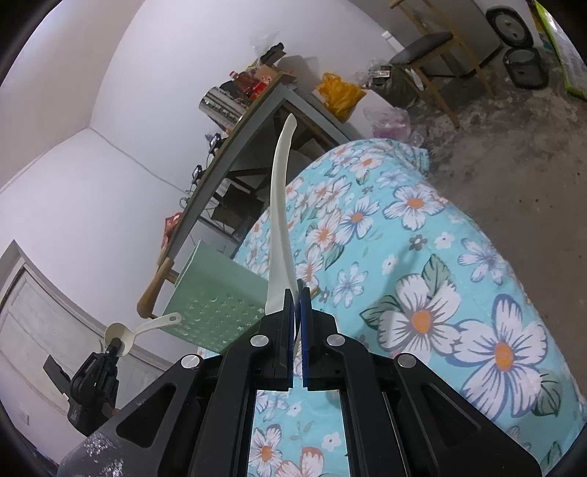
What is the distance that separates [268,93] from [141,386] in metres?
1.992

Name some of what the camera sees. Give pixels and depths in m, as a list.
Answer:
- white utensil [279,205]: 0.129 m

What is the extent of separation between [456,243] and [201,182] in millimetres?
747

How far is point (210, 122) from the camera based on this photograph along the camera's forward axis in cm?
176.0

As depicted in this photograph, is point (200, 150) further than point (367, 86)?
Yes

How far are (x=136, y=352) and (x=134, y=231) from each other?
3.418ft

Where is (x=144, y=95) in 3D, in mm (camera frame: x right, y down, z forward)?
(-1574, -1466, 1504)

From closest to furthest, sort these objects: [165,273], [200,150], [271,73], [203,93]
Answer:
1. [165,273]
2. [271,73]
3. [203,93]
4. [200,150]

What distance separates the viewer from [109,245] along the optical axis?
137.8 centimetres

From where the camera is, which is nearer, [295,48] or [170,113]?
[295,48]

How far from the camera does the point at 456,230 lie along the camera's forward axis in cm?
15.3

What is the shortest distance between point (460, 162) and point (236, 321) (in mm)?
1014

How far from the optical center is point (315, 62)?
1.403 m

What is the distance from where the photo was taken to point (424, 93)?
3.740 ft

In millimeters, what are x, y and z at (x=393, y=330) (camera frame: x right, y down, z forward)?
(69, 66, 148)

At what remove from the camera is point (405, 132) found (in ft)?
3.498

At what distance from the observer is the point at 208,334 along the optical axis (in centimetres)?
30.5

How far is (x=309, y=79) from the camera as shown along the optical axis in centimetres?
150.5
